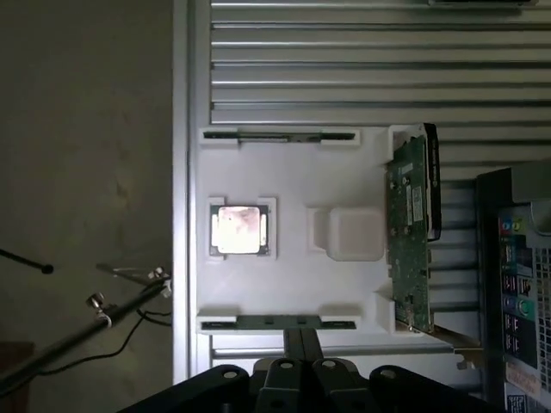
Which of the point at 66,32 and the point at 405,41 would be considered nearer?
the point at 405,41

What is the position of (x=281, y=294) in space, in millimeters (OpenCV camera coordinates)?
(7, 78, 314)

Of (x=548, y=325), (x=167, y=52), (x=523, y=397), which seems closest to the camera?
(x=548, y=325)

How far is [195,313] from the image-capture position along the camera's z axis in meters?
0.322

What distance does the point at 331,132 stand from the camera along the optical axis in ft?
0.969

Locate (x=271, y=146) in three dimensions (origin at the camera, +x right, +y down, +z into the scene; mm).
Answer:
(-3, -60, 320)

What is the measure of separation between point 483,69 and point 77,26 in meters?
1.395

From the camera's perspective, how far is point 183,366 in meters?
0.317

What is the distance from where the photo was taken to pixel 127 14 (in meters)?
1.223

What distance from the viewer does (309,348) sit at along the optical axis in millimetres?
129

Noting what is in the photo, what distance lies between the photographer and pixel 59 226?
1.184 m

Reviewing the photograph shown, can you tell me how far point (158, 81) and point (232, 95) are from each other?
100.8 centimetres

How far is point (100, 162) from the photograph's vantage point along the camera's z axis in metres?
1.194

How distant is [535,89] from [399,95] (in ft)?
0.448

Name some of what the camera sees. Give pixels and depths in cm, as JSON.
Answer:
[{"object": "white tray", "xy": [294, 175], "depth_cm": 31.8}, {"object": "ram", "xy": [258, 322], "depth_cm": 29.9}]

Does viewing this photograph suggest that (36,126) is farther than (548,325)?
Yes

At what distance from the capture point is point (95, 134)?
3.937ft

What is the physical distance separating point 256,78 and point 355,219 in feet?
0.706
